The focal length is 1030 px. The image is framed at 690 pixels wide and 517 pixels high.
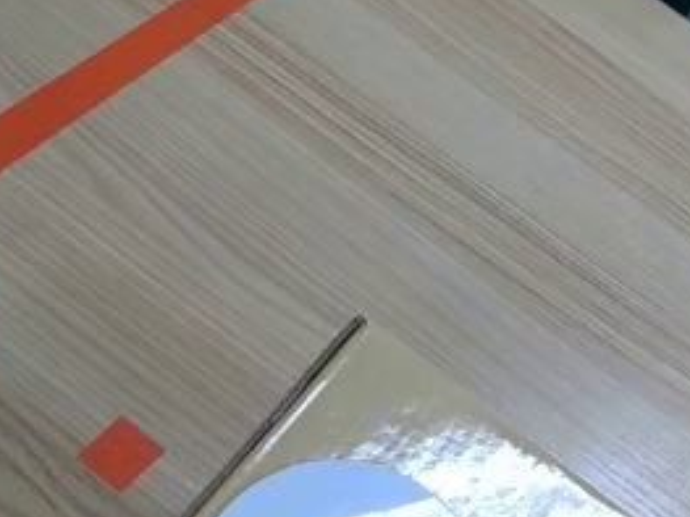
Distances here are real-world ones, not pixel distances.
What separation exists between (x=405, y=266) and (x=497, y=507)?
17.5cm

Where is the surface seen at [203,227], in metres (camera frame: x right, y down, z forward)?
(-0.052, -0.012, 0.401)

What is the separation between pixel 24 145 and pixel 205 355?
0.109 metres

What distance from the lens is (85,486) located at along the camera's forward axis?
33.8 centimetres

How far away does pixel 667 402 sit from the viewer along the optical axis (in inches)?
16.07

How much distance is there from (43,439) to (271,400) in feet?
0.245

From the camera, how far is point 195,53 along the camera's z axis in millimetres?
448

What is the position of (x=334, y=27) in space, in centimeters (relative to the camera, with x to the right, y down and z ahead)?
(-0.4, -10.8, 47.9)

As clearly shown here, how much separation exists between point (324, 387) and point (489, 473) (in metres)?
0.046

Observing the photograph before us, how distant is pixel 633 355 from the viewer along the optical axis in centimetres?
41.7

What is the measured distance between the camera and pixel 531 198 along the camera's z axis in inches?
17.76

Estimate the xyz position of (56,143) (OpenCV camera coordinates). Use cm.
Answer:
(-10.8, -4.4, 40.7)

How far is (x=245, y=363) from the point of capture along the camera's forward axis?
1.225 ft

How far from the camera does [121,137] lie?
1.362 ft

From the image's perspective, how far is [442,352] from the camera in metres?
0.395

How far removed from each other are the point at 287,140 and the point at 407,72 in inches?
2.99

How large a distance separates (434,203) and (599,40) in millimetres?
161

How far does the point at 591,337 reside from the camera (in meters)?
0.416
